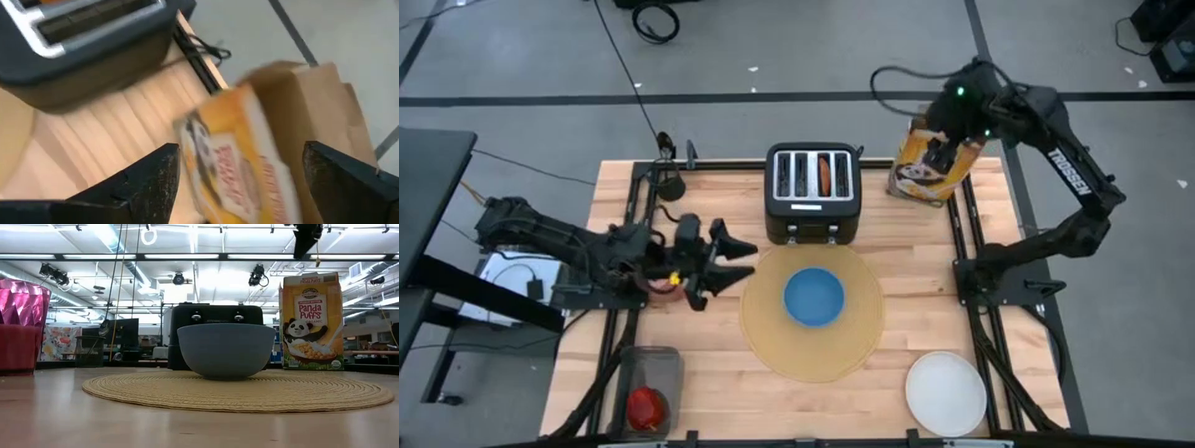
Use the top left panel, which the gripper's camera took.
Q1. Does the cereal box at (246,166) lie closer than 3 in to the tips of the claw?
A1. no

